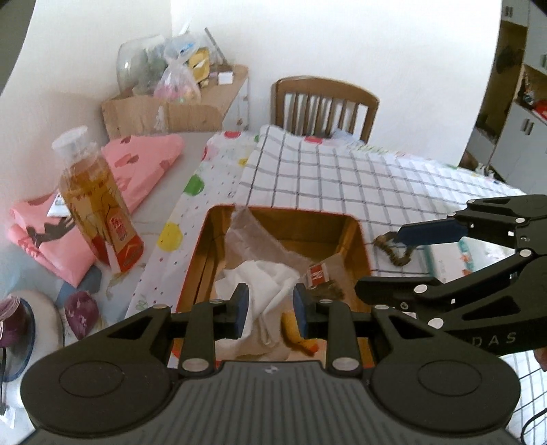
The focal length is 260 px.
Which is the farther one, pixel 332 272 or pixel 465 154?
pixel 465 154

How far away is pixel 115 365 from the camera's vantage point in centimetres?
5.2

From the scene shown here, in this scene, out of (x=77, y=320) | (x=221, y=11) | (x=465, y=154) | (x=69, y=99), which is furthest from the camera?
(x=465, y=154)

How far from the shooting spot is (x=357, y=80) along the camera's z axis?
1014 millimetres

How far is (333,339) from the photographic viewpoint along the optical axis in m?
0.071

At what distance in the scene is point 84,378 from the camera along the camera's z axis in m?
0.044

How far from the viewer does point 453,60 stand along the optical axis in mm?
830

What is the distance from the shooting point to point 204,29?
0.798m

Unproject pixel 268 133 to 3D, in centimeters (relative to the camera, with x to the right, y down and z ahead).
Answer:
(-0.6, -19.8, 51.1)

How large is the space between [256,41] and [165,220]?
0.981 meters

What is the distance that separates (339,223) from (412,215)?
0.194 metres

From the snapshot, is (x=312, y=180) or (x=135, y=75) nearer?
(x=312, y=180)

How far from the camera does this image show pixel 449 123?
1.086m

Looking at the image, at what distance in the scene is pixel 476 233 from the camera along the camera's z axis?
134mm

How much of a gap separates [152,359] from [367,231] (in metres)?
0.368

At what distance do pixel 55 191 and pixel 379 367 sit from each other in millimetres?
593

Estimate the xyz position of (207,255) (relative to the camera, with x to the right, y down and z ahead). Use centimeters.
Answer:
(-7.5, 3.2, 29.3)

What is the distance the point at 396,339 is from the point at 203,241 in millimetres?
243

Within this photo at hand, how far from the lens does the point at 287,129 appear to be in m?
1.193

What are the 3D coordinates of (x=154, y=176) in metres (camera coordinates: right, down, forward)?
(-0.212, -0.093, 0.426)

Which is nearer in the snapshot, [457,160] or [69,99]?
[69,99]

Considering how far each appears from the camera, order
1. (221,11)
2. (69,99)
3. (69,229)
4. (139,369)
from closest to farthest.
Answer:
(139,369)
(69,229)
(69,99)
(221,11)

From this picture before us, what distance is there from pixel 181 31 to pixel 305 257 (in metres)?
1.020
